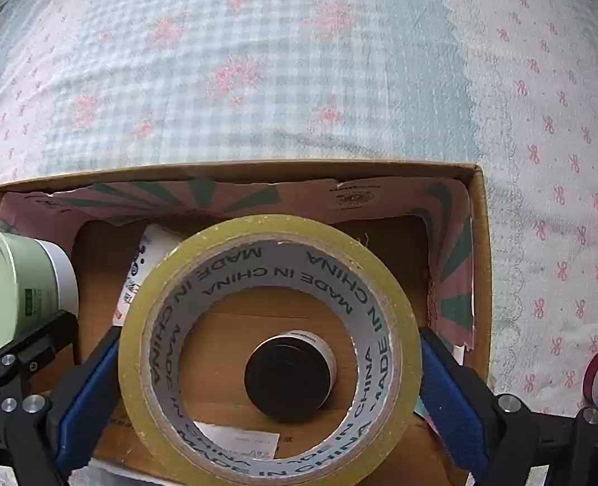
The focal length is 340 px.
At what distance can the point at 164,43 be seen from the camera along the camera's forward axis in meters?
0.279

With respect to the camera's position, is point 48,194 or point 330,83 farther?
point 330,83

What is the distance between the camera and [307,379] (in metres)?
0.190

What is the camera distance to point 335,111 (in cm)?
24.7

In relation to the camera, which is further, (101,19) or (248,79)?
(101,19)

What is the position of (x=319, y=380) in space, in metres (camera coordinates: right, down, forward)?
(0.013, 0.081, 0.190)

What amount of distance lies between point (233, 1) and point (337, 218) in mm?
246

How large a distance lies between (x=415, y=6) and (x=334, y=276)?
0.285m

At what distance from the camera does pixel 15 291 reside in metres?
0.116

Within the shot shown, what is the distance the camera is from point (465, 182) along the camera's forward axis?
146mm

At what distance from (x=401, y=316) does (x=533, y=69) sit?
0.286 m

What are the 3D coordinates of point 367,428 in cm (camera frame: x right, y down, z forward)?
(2.1, 5.4, 8.7)

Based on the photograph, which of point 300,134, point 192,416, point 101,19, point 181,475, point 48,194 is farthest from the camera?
point 101,19

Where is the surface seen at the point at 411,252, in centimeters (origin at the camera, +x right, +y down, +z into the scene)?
(7.8, 0.7, 23.0)

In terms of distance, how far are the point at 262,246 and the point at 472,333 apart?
4.13 inches

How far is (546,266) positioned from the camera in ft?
0.714

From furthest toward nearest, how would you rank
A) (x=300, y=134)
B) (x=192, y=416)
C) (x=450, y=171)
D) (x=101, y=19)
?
(x=101, y=19) > (x=300, y=134) > (x=192, y=416) > (x=450, y=171)

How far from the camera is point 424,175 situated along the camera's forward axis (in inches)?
5.86

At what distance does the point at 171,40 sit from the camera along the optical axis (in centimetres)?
27.8

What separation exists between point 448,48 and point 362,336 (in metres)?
0.261

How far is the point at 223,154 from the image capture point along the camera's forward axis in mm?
257

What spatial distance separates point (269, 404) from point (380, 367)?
118 millimetres

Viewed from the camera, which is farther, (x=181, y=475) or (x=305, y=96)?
(x=305, y=96)
